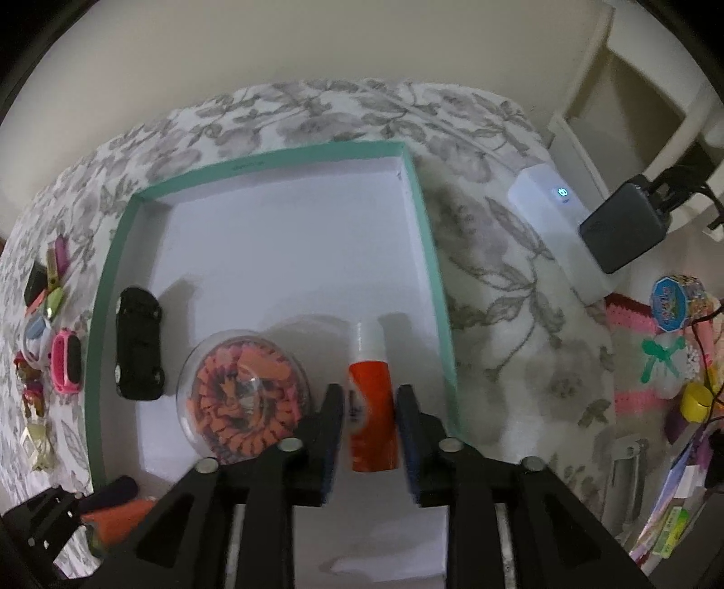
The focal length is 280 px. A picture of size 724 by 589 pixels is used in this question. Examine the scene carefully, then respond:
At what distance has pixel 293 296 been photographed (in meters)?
0.160

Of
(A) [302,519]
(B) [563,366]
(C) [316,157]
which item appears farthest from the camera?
(C) [316,157]

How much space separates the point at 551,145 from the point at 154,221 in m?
0.520

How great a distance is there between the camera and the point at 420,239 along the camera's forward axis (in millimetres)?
159

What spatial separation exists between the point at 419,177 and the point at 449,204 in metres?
0.032

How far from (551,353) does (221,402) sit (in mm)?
197

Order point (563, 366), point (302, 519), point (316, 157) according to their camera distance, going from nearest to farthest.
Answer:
point (302, 519) → point (563, 366) → point (316, 157)

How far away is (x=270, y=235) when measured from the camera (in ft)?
0.565

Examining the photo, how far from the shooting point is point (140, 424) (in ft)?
0.432

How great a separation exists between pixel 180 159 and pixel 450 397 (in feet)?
1.051

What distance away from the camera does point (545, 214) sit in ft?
0.548

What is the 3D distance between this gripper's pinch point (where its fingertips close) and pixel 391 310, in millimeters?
53

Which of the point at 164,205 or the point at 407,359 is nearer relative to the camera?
the point at 407,359

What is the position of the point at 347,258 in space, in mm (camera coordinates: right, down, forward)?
(-12, -38, 168)

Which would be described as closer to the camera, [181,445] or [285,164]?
[181,445]

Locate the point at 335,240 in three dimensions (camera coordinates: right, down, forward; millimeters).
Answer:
(-20, -50, 172)

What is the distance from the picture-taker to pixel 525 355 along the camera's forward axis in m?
0.153

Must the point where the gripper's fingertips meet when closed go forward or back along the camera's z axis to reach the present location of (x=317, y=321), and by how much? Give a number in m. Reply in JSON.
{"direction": "forward", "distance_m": 0.027}

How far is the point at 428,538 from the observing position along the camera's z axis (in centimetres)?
11.9

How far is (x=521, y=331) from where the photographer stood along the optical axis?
15.8cm

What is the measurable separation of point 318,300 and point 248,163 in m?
0.119

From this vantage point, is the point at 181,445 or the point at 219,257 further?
the point at 219,257

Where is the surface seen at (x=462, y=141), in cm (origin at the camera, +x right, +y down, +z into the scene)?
(9.0, -16.8, 21.2)

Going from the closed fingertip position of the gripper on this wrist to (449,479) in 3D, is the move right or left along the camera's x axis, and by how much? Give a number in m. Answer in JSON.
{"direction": "right", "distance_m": 0.023}

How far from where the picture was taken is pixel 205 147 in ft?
0.688

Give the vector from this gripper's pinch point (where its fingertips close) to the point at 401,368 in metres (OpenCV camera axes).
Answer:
(0.018, -0.010, 0.020)

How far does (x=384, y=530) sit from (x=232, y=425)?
0.099 metres
